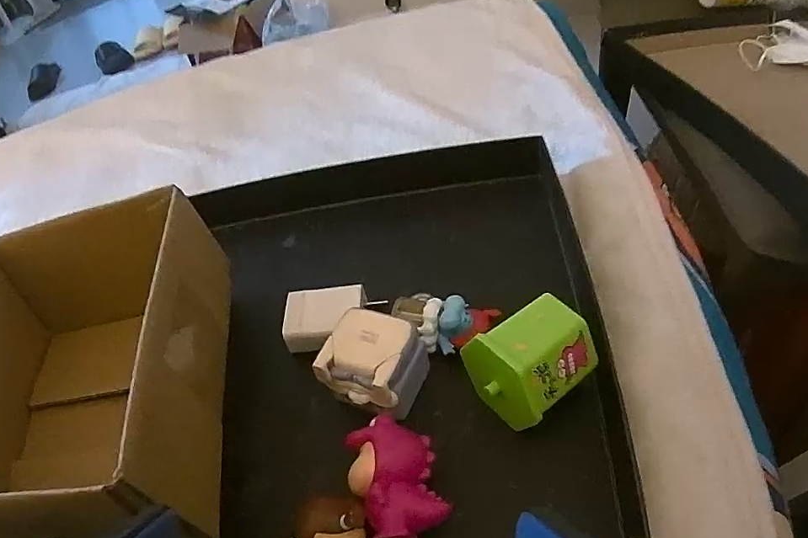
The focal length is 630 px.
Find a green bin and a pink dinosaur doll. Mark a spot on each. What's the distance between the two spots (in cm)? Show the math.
Green bin: pixel (528, 359), depth ≈ 27.5 cm
Pink dinosaur doll: pixel (402, 482), depth ≈ 28.1 cm
Difference in the image plane ≈ 7.9 cm
Depth difference = 28.1 - 27.5 = 0.6 cm
Straight-line distance = √(difference in the image plane² + depth difference²) = √(7.9² + 0.6²) = 7.9 cm
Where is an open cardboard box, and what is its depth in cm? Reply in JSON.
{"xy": [61, 389], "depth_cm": 38.2}
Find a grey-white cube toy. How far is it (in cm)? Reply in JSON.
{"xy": [372, 364], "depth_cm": 30.3}
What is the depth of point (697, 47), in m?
0.50
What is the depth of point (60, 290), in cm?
38.4
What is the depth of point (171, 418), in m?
0.28
